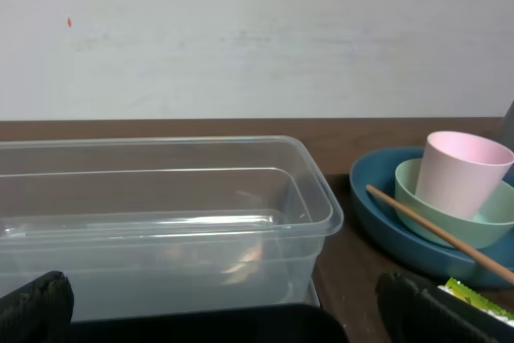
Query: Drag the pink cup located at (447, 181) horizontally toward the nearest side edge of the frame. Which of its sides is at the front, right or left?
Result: right
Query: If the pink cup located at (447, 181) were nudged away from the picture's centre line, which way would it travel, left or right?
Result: right
